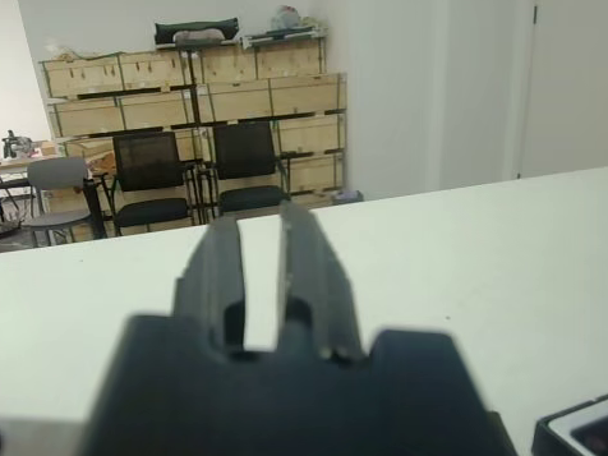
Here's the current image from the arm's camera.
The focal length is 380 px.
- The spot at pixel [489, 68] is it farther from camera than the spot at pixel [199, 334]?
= Yes.
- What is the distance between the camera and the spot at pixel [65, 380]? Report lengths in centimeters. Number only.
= 27.0
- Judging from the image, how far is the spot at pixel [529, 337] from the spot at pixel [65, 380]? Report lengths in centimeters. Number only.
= 35.9
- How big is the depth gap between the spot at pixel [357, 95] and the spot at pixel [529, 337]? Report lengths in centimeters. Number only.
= 261.8
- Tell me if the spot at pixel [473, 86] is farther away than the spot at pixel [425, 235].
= Yes.
